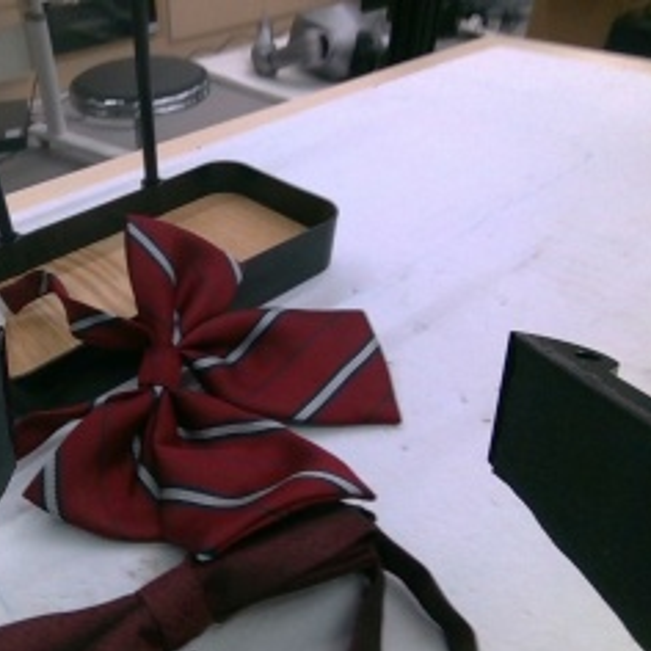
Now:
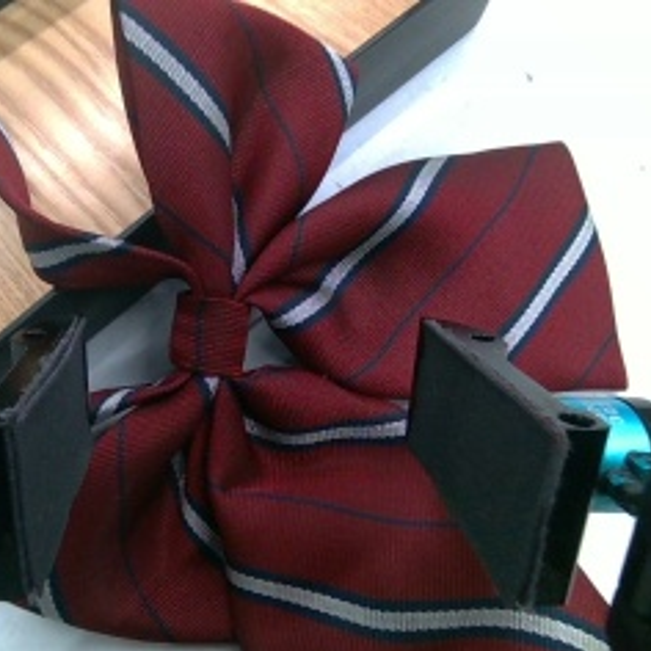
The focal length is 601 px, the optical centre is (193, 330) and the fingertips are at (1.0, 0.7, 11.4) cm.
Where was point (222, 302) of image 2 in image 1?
[167, 349]
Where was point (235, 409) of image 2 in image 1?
[171, 404]
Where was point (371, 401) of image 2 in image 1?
[248, 412]
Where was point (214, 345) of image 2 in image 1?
[161, 371]
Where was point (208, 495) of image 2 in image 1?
[152, 448]
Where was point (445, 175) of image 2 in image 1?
[287, 312]
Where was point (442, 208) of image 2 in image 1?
[286, 325]
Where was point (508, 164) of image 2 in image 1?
[326, 313]
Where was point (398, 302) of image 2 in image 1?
[264, 367]
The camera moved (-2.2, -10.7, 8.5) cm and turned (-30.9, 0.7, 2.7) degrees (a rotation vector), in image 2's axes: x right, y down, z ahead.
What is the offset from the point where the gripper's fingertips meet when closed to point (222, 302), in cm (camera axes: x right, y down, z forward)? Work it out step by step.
Match in image 1: (167, 349)
Lens distortion: small
With the camera's turn undone = (167, 349) rotated by (30.9, -0.7, -2.7) degrees = (148, -3)
Disparity in y = -3 − 302 = -305 px
Pixels from centre = -3 − 330 = -333 px
Depth = (focal length × move down − pixels from centre × move ahead) / disparity = (601 × (-10.7) − (-333) × 8.5) / (-305) = (-6430.7 − (-2830.5)) / (-305) = -3600.2 / (-305) = 11.8 cm
Right of the camera = (x − centre x) × depth / focal length = (222 − 193) × 11.8 / 601 = 0.6 cm
Down from the camera = (y − centre y) × depth / focal length = (302 − 330) × 11.8 / 601 = -0.5 cm
From the fingertips = (right, down, depth) − fingertips = (0.6, -0.5, 11.8) − (1.0, 0.7, 11.4) = (-0.4, -1.2, 0.4) cm
Between the fingers? maybe
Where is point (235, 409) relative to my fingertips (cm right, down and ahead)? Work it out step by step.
Match in image 1: (171, 404)
Lens distortion: small
With the camera's turn undone = (171, 404) rotated by (30.9, -0.7, -2.7) degrees = (157, 65)
Disparity in y = 65 − 409 = -344 px
Pixels from centre = 65 − 330 = -265 px
Depth = (focal length × move down − pixels from centre × move ahead) / disparity = (601 × (-10.7) − (-265) × 8.5) / (-344) = (-6430.7 − (-2252.5)) / (-344) = -4178.2 / (-344) = 12.1 cm
Right of the camera = (x − centre x) × depth / focal length = (235 − 193) × 12.1 / 601 = 0.8 cm
Down from the camera = (y − centre y) × depth / focal length = (409 − 330) × 12.1 / 601 = 1.6 cm
From the fingertips = (right, down, depth) − fingertips = (0.8, 1.6, 12.1) − (1.0, 0.7, 11.4) = (-0.2, 0.9, 0.7) cm
Between the fingers? maybe
